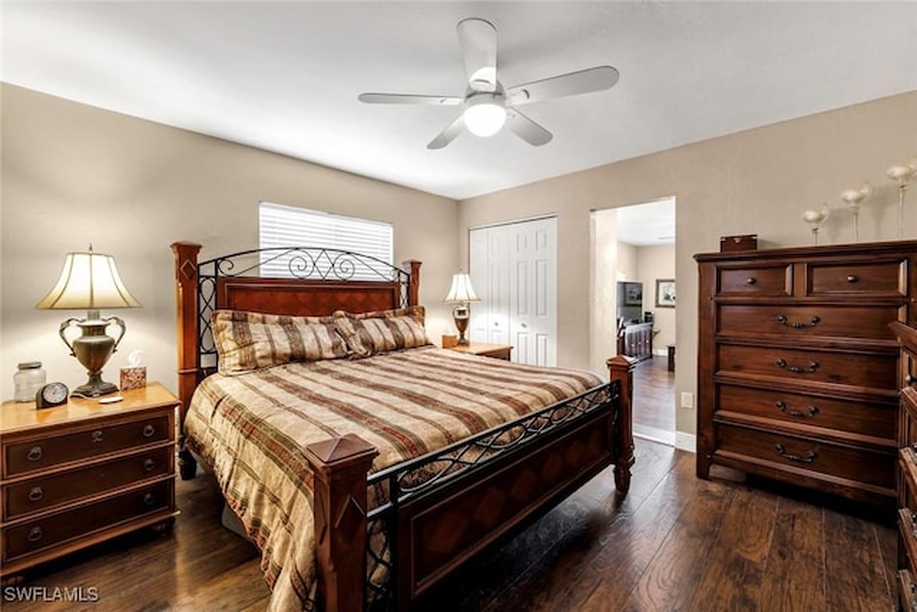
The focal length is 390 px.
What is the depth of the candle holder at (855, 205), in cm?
243.2
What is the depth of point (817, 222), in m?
2.551
